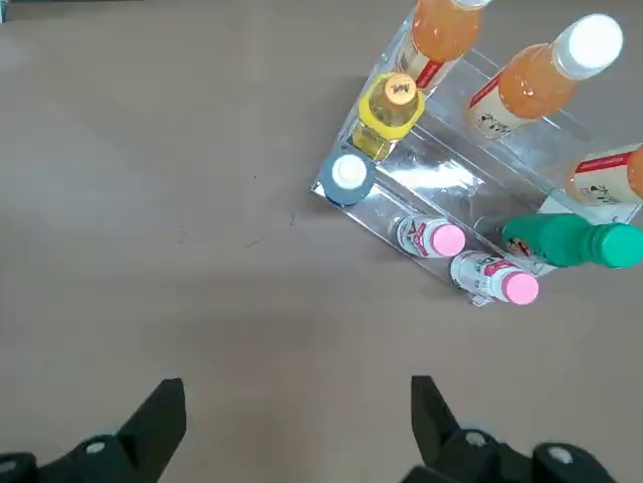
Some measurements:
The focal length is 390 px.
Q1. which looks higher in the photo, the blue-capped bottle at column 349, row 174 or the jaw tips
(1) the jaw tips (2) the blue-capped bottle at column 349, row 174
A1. 2

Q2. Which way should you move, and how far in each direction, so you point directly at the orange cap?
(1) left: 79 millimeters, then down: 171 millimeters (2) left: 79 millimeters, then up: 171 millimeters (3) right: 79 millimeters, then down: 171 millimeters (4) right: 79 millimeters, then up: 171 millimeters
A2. 4

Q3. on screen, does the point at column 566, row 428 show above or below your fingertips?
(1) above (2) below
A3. 2

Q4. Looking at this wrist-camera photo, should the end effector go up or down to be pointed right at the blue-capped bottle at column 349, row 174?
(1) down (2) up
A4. 2

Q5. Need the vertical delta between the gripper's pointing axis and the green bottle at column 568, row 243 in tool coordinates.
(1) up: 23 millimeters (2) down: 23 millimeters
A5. 1

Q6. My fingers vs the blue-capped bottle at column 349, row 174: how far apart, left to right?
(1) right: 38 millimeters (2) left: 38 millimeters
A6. 1

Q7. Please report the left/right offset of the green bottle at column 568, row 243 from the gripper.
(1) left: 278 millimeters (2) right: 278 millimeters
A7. 2

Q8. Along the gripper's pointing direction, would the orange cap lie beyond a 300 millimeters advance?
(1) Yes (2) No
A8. 2

